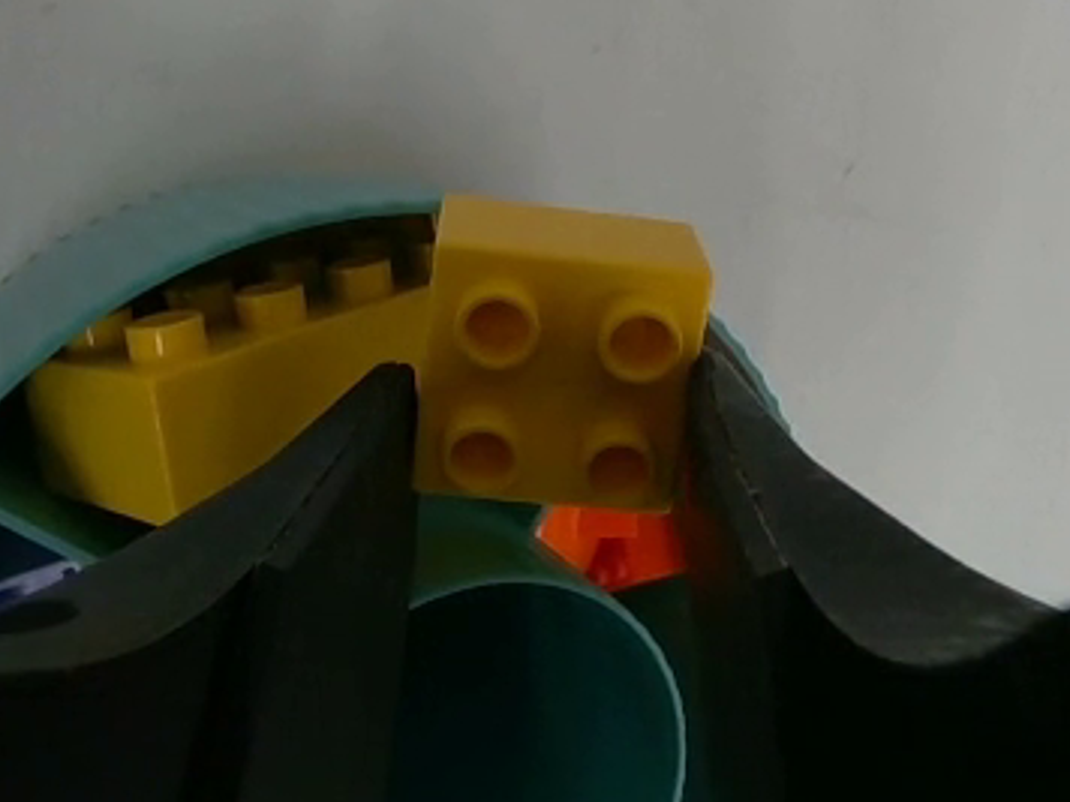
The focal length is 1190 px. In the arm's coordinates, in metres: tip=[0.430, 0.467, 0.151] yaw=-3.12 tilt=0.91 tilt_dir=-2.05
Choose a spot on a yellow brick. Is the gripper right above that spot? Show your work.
Yellow brick: at (566, 313)
Spot straight below the gripper: (553, 387)
Offset right in the image ≈ -0.006 m
Offset up in the image ≈ 0.012 m
Image right, in the arm's axes = (cos(yaw), sin(yaw)) = (cos(-3.12), sin(-3.12)) = (-1.000, -0.022)
Image up, in the arm's axes = (-sin(yaw), cos(yaw)) = (0.022, -1.000)
Move = offset right × image right + offset up × image up = -0.006 × (-1.000, -0.022) + 0.012 × (0.022, -1.000) = (0.006, -0.012) m
Target = tip + move = (0.430, 0.467) + (0.006, -0.012) = (0.436, 0.455) m
Length of the move = √(0.006² + (-0.012)²) = 0.013 m
Lined up (within 0.02 m)? 0.013 < 0.02, so yes
